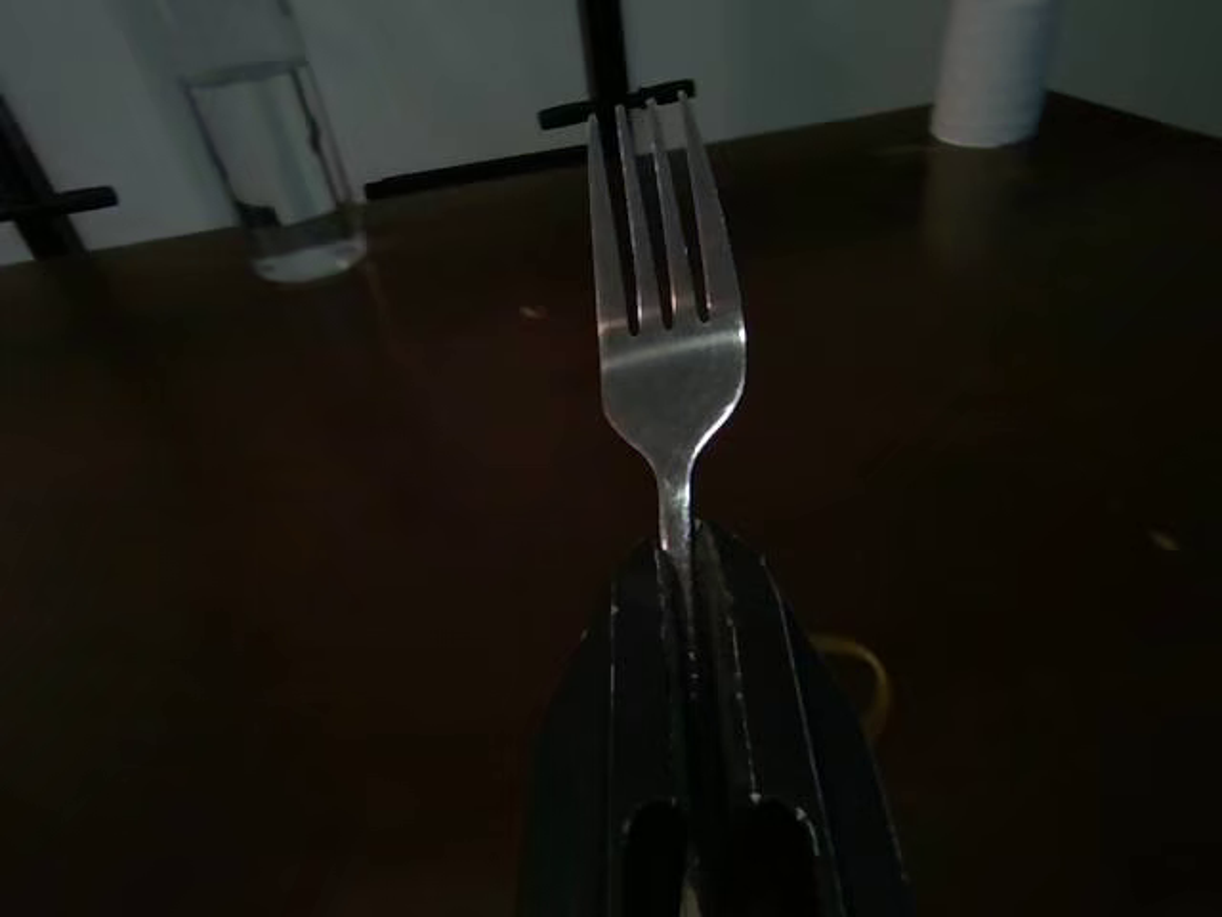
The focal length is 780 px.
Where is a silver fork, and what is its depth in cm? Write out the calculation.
Position in the image: (673, 381)
Edge pixels: (599, 357), (746, 347)
Size in the image = sqrt((746 - 599)^2 + (357 - 347)^2) = 147 px
Actual size: about 2.3 cm
Depth = focal length * actual size / size in the image = 780 * 2.3 / 147 = 12.2 cm
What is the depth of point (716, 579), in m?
0.089
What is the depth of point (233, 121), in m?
0.430
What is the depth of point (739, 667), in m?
0.077
